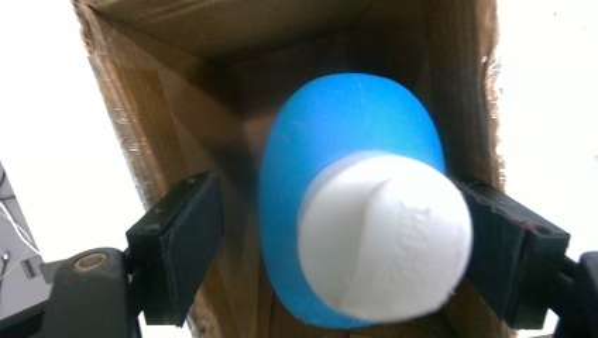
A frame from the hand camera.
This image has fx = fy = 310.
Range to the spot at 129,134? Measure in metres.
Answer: 0.083 m
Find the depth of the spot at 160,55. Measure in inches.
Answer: 4.4 in
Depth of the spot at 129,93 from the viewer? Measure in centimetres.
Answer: 8.4 cm
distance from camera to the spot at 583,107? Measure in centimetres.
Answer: 23.8 cm
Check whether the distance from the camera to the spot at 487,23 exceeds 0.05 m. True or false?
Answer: true
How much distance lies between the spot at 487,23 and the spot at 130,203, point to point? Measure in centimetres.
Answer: 27.7 cm
